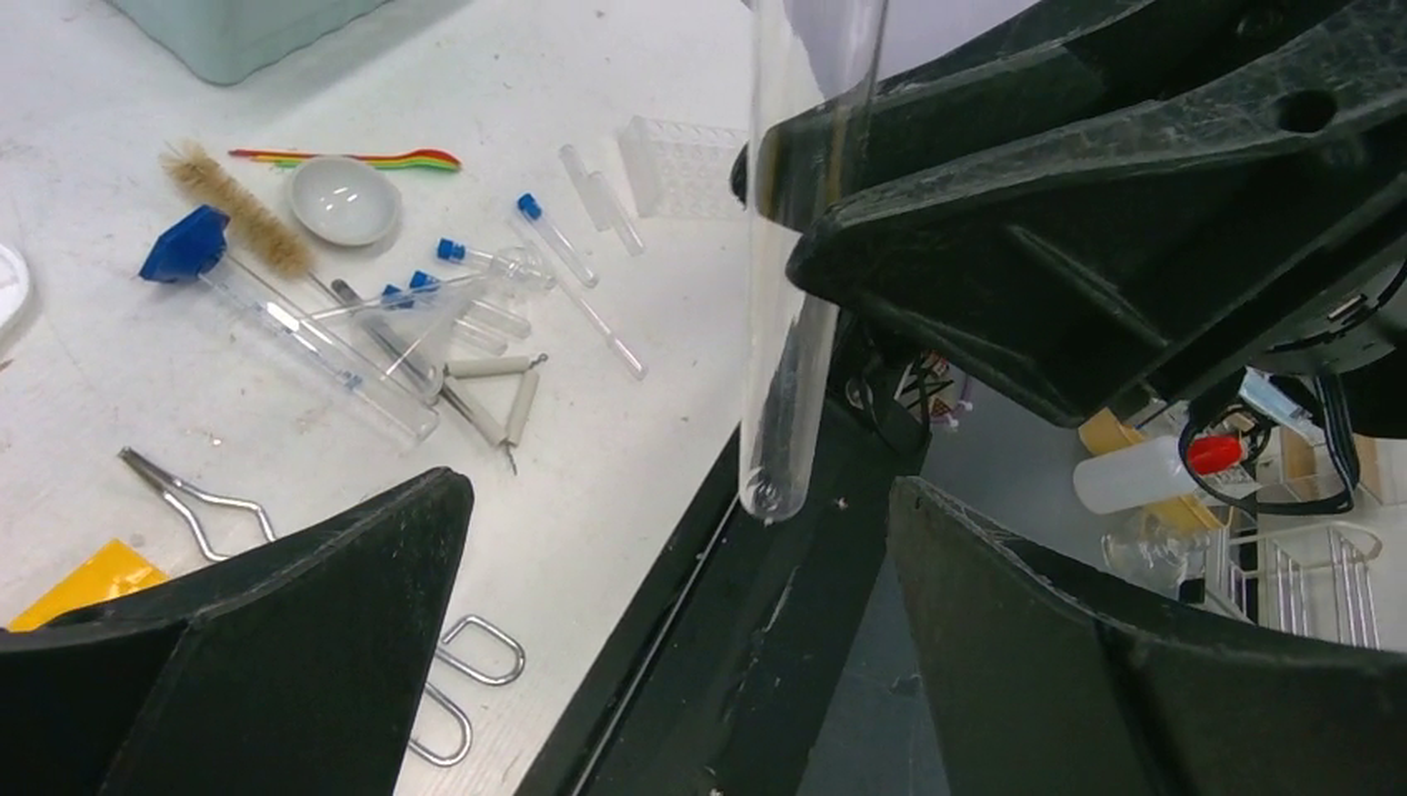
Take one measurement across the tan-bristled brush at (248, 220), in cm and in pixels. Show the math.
Real span: about 10.4 cm
Opposite edges: (173, 153), (307, 272)
Span in the image = sqrt((307 - 173)^2 + (272 - 153)^2) = 179 px
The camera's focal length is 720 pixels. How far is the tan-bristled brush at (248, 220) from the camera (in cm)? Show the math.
Distance from the camera = focal length * real span / span in the image = 720 * 10.4 / 179 = 41.8 cm
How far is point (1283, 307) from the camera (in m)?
0.130
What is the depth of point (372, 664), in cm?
10.7
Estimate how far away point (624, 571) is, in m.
0.482
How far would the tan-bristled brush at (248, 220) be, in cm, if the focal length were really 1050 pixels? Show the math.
Distance from the camera = focal length * real span / span in the image = 1050 * 10.4 / 179 = 61.0 cm
